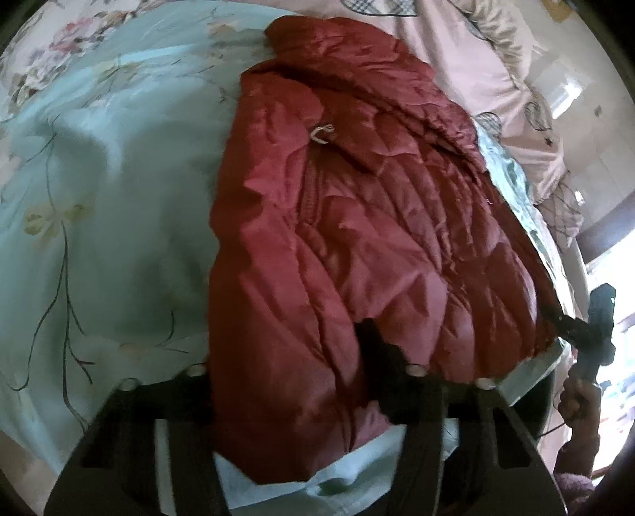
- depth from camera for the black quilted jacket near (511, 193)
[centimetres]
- I'd need a view that shows the black quilted jacket, and this one doesn't.
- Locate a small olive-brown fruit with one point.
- I can't spot any small olive-brown fruit.
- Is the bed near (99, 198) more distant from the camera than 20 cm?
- No.
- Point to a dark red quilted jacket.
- (357, 222)
